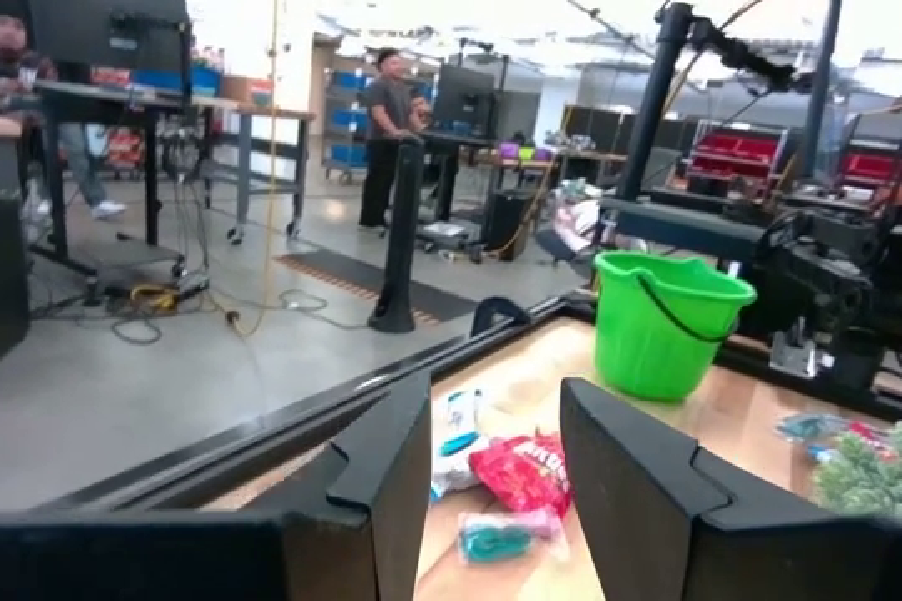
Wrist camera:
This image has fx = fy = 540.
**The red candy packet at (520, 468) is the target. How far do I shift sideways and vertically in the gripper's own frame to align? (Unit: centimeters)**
Right 3.9 cm / down 18.3 cm

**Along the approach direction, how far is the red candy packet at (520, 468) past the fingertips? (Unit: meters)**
0.224 m

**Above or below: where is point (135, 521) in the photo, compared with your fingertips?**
Below

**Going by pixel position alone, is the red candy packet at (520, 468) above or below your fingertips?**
Below

